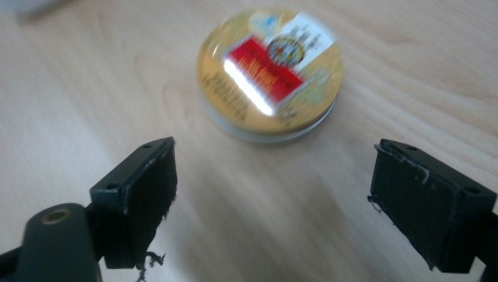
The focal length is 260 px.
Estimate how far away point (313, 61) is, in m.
0.119
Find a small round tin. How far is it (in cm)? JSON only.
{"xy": [270, 66], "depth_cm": 11.9}
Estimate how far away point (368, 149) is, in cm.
12.7
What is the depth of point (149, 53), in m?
0.153
